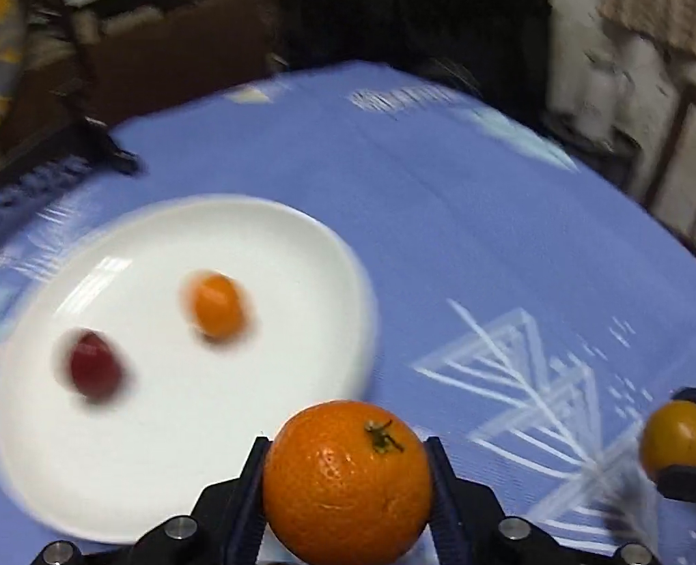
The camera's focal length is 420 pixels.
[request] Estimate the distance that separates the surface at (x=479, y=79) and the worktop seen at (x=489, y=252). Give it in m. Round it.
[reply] 1.21 m.
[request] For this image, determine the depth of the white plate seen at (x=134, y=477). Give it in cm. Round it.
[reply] 18 cm.
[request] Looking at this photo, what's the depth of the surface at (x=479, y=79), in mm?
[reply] 1244 mm.
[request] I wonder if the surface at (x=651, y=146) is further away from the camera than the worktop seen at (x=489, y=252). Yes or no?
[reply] Yes.
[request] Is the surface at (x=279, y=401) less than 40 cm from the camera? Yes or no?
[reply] Yes.
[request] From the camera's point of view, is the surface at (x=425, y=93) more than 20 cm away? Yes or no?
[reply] Yes.
